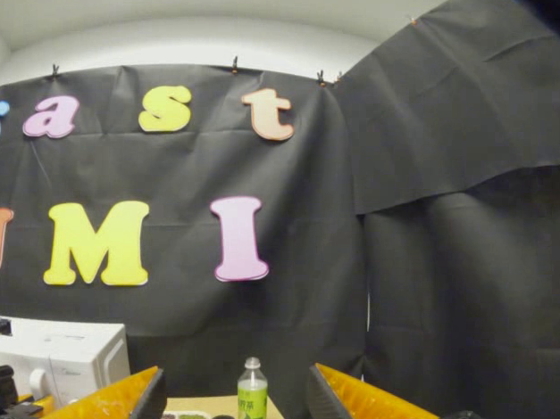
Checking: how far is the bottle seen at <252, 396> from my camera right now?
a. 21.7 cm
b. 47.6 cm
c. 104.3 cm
b
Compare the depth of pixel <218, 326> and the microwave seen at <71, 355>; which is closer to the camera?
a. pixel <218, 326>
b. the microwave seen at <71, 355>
b
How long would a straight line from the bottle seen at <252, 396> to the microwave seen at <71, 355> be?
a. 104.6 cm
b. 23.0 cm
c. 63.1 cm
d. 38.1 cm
d
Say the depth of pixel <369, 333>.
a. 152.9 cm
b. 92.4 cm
b
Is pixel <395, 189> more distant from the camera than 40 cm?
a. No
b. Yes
b
